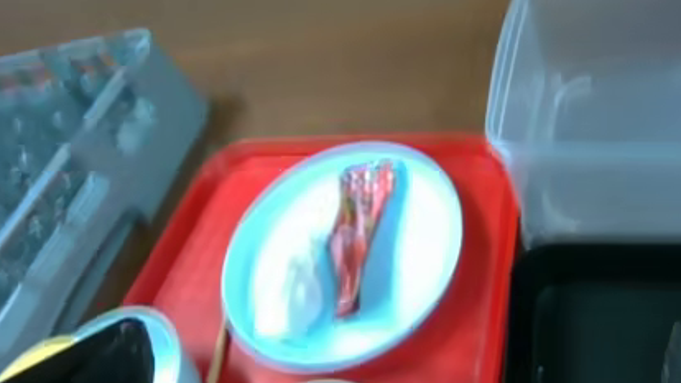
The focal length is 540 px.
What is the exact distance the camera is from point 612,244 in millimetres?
299

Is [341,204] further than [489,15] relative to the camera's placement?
No

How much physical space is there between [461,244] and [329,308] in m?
0.102

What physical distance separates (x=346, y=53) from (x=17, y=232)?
1.124 feet

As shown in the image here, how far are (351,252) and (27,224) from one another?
0.247 metres

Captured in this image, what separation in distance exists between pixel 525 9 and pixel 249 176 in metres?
0.286

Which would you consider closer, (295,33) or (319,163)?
(319,163)

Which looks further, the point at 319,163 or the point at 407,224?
the point at 319,163

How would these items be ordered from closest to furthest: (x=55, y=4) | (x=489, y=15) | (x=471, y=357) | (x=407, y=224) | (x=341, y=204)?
(x=471, y=357)
(x=407, y=224)
(x=341, y=204)
(x=489, y=15)
(x=55, y=4)

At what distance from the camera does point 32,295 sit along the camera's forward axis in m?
0.432

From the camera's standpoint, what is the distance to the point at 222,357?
1.303 feet

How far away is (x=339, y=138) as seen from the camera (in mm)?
475

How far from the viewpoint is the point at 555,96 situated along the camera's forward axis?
0.420 m

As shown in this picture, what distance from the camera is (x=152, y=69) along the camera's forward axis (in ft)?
1.784

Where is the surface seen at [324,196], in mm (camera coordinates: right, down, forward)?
(-11, 3, 448)

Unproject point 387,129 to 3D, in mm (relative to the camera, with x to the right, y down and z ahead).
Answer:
(44, -57, 484)

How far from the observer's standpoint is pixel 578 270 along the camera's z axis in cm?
32.0

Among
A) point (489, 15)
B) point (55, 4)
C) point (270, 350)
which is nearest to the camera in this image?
point (270, 350)

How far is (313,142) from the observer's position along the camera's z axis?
0.484 meters

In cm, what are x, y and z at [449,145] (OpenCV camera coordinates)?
(8.9, -3.7, 42.6)

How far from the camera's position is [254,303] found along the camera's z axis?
1.346 feet

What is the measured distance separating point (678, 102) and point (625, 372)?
213 millimetres

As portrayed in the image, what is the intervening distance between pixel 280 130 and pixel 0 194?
1.014 ft
